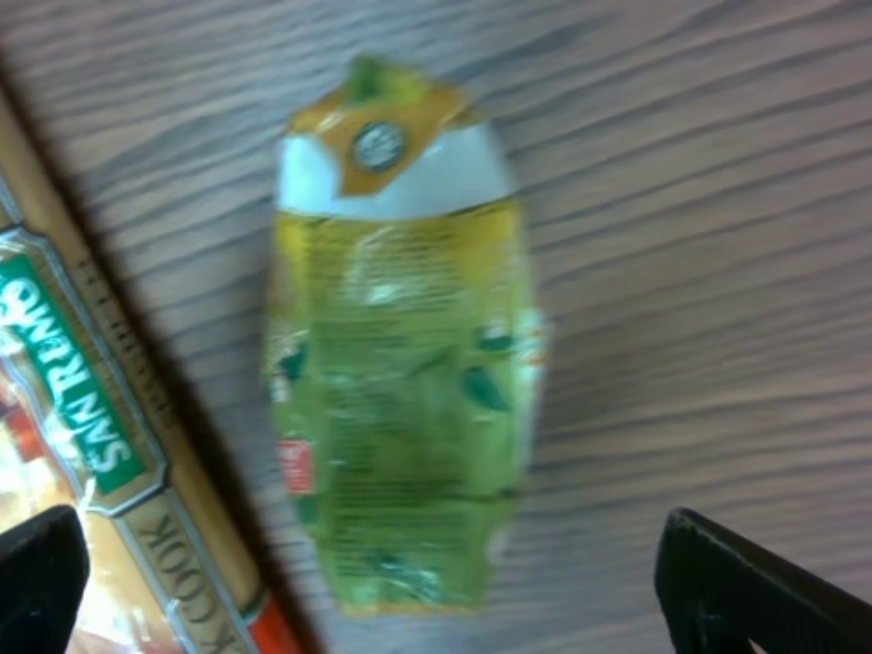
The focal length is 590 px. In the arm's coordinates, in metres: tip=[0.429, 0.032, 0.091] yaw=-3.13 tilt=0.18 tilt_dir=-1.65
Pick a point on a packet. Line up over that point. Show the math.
Packet: pixel (404, 333)
Spot straight below the gripper: (366, 415)
Offset right in the picture ≈ 0.008 m
Offset up in the picture ≈ 0.021 m
Picture right, in the arm's axes = (cos(yaw), sin(yaw)) = (cos(-3.13), sin(-3.13)) = (-1.000, -0.012)
Picture up, in the arm's axes = (-sin(yaw), cos(yaw)) = (0.012, -1.000)
Move = offset right * picture right + offset up * picture up = 0.008 * (-1.000, -0.012) + 0.021 * (0.012, -1.000) = (-0.008, -0.021) m
Target = tip + move = (0.429, 0.032) + (-0.008, -0.021) = (0.421, 0.011) m
Length of the move = sqrt((-0.008)^2 + (-0.021)^2) = 0.022 m
Lined up already (within 0.02 m)? 0.022 >= 0.02, so no
